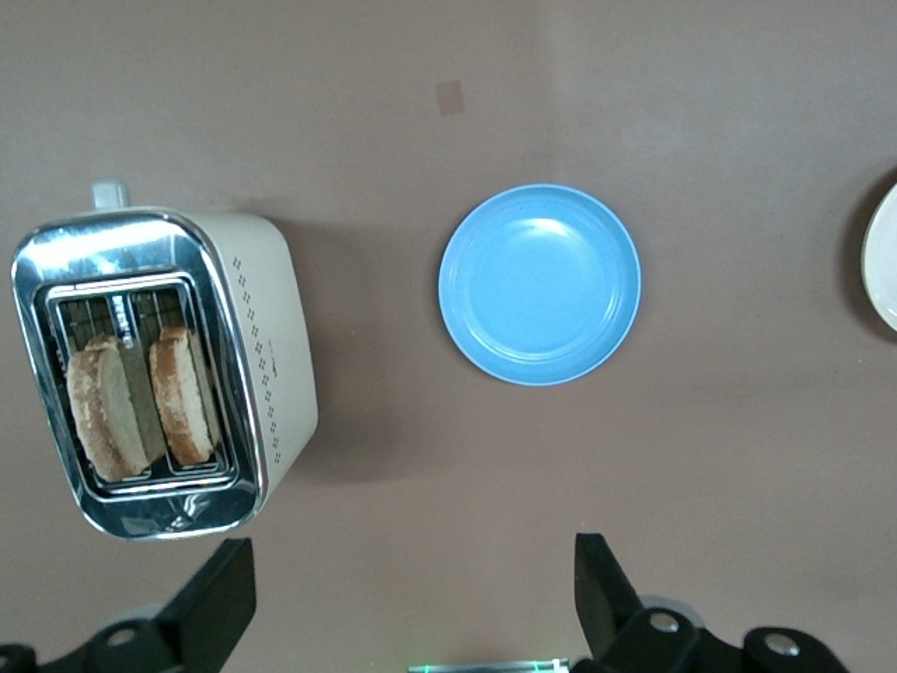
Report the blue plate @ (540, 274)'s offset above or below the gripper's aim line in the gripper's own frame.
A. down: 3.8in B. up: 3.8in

B

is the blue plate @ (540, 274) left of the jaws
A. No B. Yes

A

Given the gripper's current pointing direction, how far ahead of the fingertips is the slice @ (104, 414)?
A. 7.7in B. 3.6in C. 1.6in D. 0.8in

A

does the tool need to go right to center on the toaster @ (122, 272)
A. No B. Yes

A

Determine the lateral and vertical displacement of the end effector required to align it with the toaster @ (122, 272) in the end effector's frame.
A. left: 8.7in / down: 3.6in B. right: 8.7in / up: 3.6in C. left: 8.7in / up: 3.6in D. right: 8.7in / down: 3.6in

C

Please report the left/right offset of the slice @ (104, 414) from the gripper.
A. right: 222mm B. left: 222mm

B

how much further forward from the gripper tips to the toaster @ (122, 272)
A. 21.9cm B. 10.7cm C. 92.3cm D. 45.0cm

A

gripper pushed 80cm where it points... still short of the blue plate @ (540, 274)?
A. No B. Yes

A

